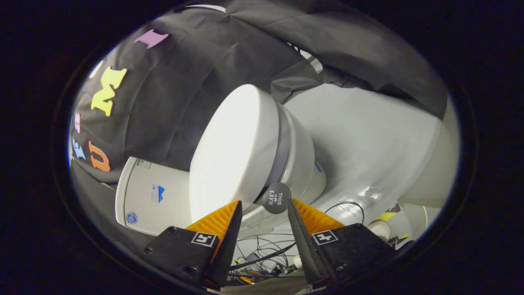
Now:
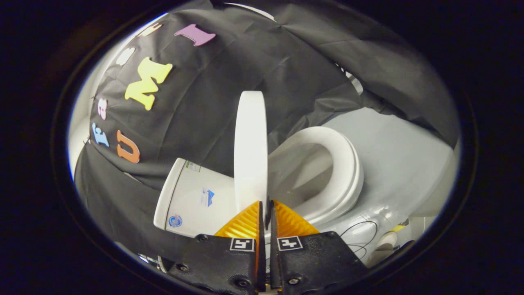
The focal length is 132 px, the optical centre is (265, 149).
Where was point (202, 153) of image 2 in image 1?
[160, 151]
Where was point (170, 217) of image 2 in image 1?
[126, 215]
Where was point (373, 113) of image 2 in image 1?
[334, 88]
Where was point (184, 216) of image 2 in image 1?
[137, 213]
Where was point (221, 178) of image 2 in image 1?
[172, 172]
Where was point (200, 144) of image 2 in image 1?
[159, 142]
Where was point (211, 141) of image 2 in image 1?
[168, 137]
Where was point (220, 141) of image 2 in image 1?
[177, 137]
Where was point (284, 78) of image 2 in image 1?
[233, 64]
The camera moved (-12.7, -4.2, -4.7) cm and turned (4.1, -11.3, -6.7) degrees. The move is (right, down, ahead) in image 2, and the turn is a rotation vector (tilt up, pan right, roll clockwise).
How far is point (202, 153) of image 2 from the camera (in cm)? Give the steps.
Same point in image 1: (160, 151)
Lens distortion: too large to triangulate
Depth ≈ 104.1 cm
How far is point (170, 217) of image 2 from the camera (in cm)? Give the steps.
Same point in image 1: (126, 215)
Lens distortion: too large to triangulate
Depth ≈ 27.8 cm
